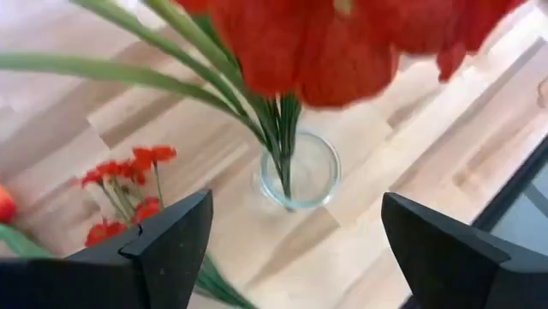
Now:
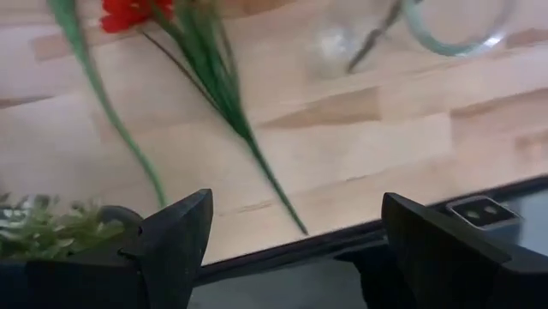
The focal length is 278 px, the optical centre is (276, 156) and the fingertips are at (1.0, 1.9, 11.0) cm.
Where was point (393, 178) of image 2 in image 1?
[377, 274]
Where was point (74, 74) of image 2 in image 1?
out of view
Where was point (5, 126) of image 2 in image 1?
out of view
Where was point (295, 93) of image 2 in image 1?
[262, 245]
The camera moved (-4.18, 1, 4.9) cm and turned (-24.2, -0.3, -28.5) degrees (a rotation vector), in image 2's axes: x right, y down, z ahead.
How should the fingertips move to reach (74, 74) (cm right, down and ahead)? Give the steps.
Same point in image 1: out of view, so can't triangulate
Depth ≈ 21.9 cm
Right of the camera ≈ -16.1 cm
Down from the camera ≈ -6.6 cm
From the fingertips = (right, down, depth) − fingertips = (-16.1, -6.6, 21.9) − (1.0, 1.9, 11.0) = (-17.1, -8.5, 10.9) cm
Would the fingertips close on that exact spot? no
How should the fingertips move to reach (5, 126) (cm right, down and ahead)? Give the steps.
Same point in image 1: out of view, so can't triangulate
Depth ≈ 22.3 cm
Right of the camera ≈ -22.0 cm
Down from the camera ≈ -2.5 cm
From the fingertips = (right, down, depth) − fingertips = (-22.0, -2.5, 22.3) − (1.0, 1.9, 11.0) = (-23.0, -4.4, 11.3) cm
Would the fingertips close on that exact spot? no
